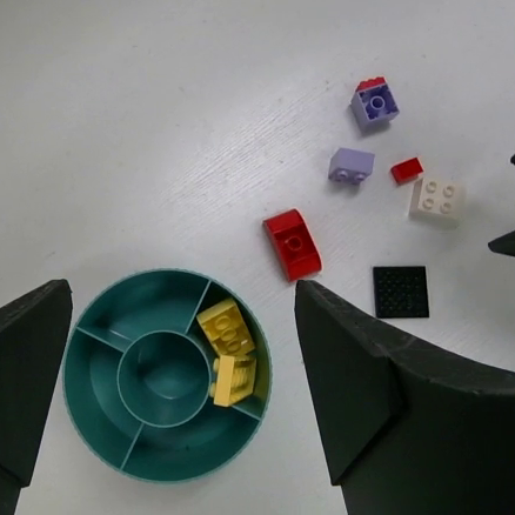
**Question:** Need to know: does aligning with the dish located at x=135, y=309 require a leftward move of the jaws? Answer yes or no.
**Answer:** yes

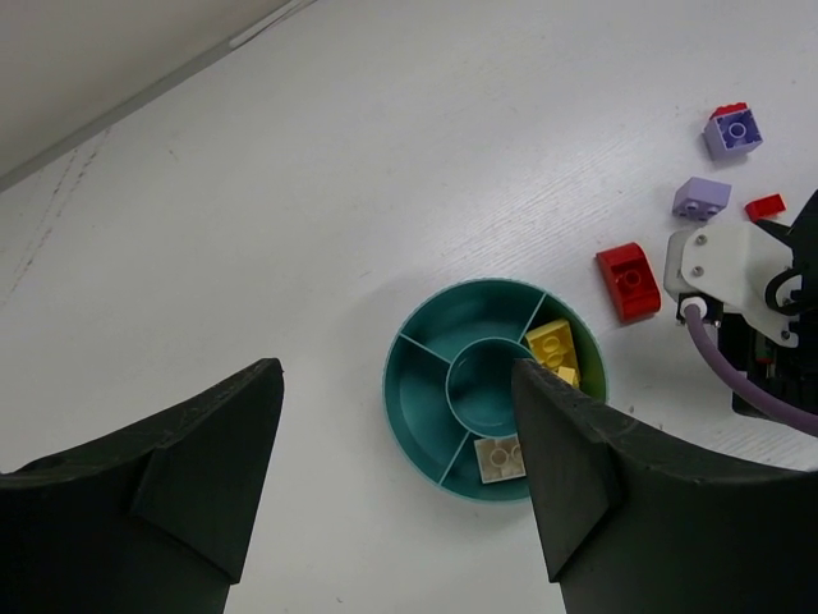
**Question:** Need to know: does aligning with the red brick located at x=628, y=280 require a leftward move of the jaws? Answer yes or no.
**Answer:** no

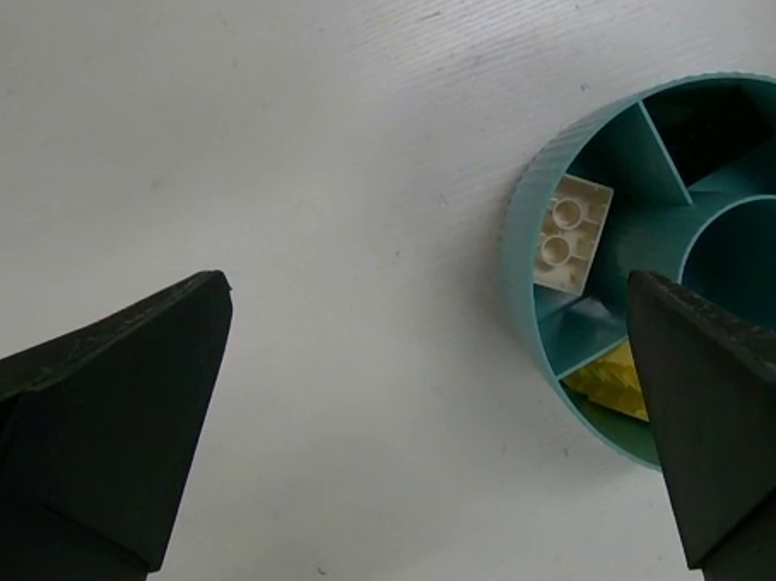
**Question:** Need to know: does aligning with the teal dish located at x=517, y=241 require a leftward move of the jaws? Answer yes or no.
**Answer:** no

